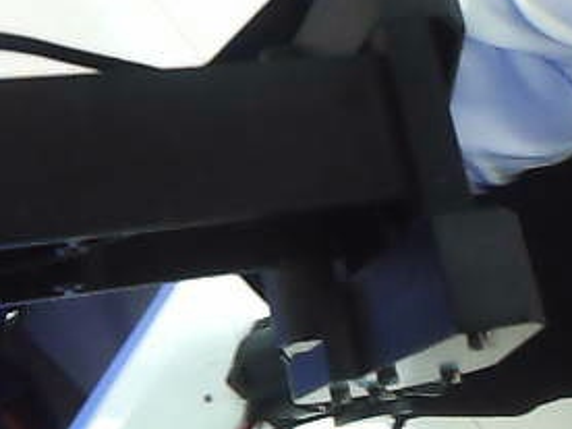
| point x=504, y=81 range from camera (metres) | 0.863 |
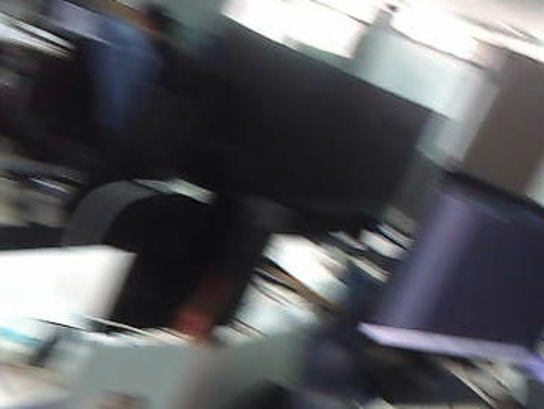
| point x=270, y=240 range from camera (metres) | 1.048 |
